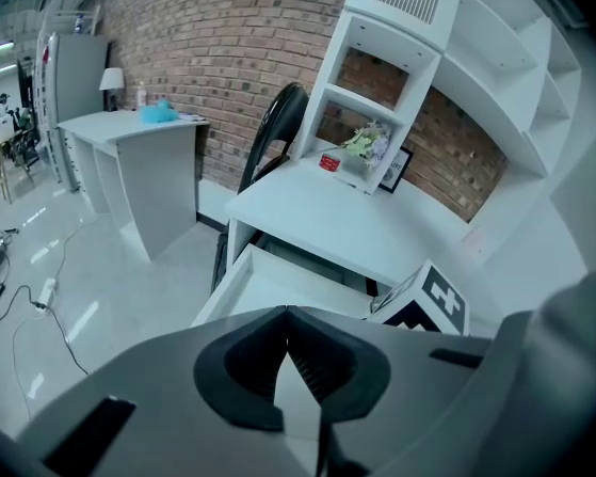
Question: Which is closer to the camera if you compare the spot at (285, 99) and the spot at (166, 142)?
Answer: spot at (285, 99)

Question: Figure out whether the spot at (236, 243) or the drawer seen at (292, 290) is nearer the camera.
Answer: spot at (236, 243)

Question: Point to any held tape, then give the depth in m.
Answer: can't see any held tape

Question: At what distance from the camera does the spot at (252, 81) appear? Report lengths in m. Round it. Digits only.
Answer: 0.56

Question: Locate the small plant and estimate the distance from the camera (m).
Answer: (369, 145), 0.44 m

